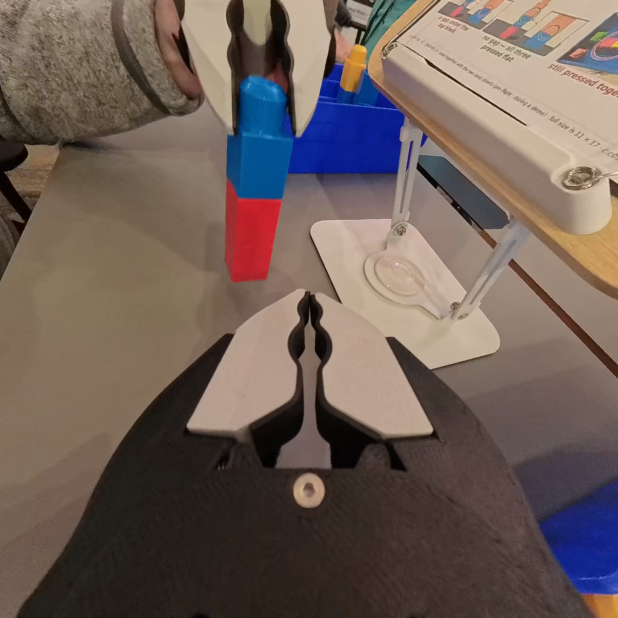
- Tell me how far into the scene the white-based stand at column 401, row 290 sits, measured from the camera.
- 29.1 cm
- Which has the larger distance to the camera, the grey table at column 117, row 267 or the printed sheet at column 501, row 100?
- the grey table
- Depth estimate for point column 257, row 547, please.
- 4.3 cm
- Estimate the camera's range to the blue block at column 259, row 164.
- 15.5 cm
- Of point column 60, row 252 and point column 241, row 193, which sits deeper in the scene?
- point column 60, row 252
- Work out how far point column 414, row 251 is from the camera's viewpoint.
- 35.1 cm
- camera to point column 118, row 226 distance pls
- 28.1 cm
